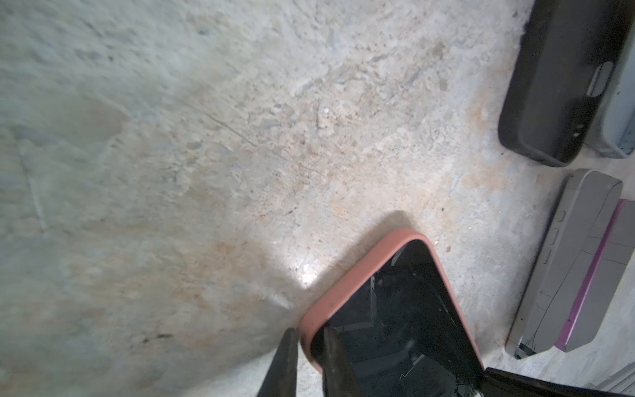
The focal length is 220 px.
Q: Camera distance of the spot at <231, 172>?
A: roughly 3in
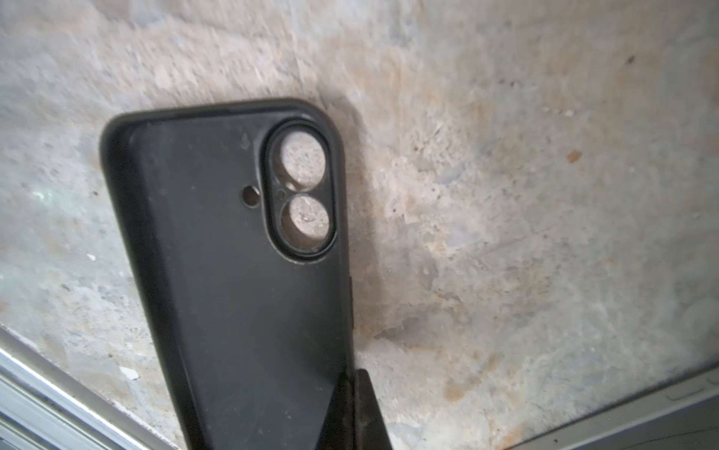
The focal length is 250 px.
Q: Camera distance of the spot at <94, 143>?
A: roughly 3in
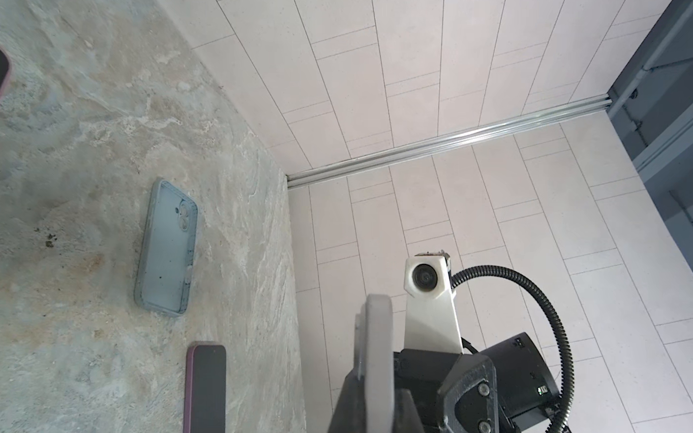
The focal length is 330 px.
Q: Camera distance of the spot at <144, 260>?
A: roughly 15in
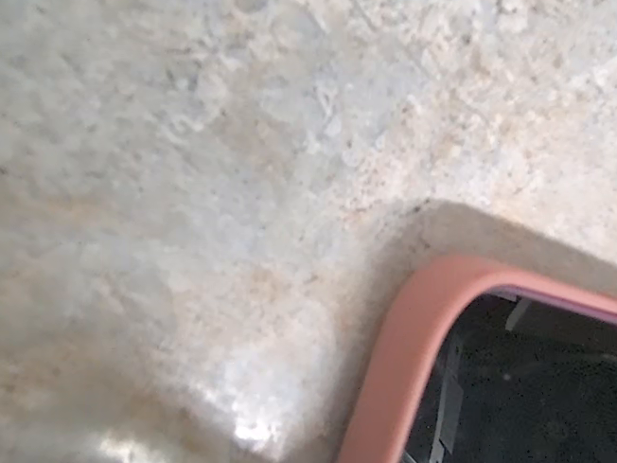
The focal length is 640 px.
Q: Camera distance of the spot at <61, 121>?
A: roughly 3in
